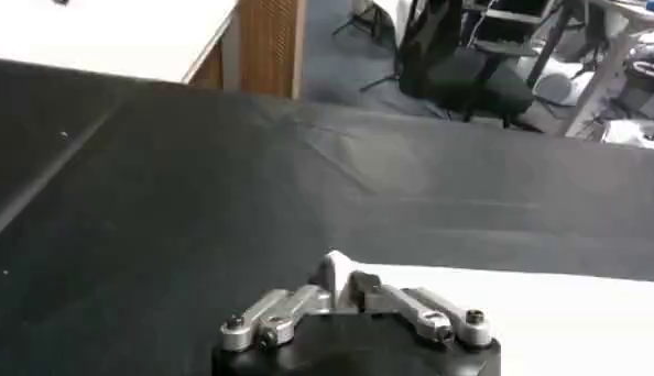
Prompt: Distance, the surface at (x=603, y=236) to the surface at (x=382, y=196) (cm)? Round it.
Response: They're about 18 cm apart.

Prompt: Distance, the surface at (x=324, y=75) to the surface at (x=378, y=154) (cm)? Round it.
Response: They're about 204 cm apart.

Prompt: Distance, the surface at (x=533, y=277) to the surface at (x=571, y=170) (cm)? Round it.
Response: They're about 16 cm apart.

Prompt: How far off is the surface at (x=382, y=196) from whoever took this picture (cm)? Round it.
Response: Somewhere near 29 cm.

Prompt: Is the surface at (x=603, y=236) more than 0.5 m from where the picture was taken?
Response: no

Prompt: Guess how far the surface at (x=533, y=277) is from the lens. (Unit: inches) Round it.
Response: The depth is 9 in.

